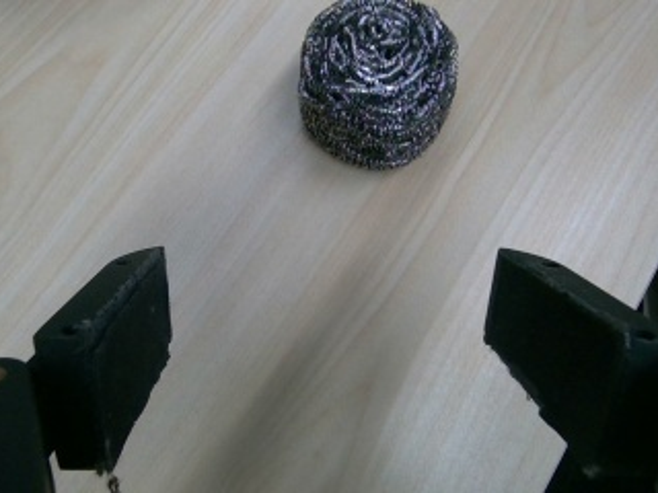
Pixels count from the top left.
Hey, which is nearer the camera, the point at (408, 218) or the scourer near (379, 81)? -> the scourer near (379, 81)
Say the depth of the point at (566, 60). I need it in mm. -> around 200 millimeters
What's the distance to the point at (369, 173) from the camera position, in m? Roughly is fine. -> around 0.18 meters
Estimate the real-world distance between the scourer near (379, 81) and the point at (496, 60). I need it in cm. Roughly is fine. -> around 8 centimeters
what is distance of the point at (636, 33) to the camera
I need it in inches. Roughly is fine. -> around 8 inches
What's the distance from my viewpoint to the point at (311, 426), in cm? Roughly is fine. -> around 16 centimeters
